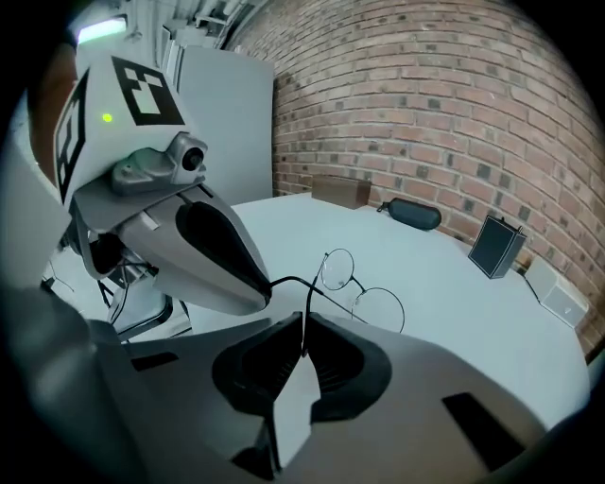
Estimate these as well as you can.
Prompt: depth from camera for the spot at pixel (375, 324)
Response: 136 millimeters

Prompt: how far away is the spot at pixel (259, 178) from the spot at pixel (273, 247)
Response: 668 millimeters

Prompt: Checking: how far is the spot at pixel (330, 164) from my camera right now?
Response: 604 millimeters

